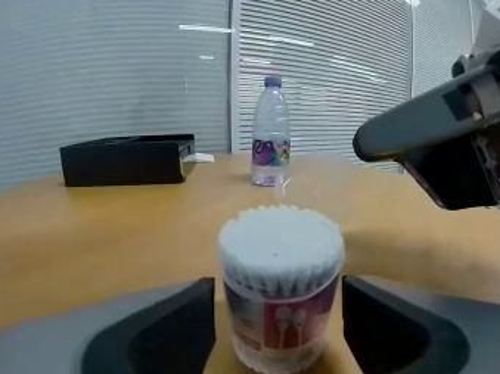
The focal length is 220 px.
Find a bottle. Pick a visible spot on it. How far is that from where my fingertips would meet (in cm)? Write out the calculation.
Where the fingertips would meet: at (294, 274), depth ~ 11.0 cm
Bottle: at (270, 124), depth ~ 37.8 cm
Ahead = object depth - fingertip depth = 37.8 - 11.0 = 26.8 cm
Right of the fingertips ~ -2.3 cm
Down from the fingertips ~ -13.7 cm
Straight-line distance = sqrt(ahead**2 + right**2 + down**2) = sqrt(26.8**2 + (-2.3)**2 + (-13.7)**2) = 30.2 cm
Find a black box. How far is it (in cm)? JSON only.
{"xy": [120, 161], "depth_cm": 36.9}
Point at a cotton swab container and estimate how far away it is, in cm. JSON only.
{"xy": [273, 273], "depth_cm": 7.0}
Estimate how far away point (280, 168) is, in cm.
39.7
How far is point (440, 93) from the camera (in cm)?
11.1
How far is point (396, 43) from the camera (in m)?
1.11
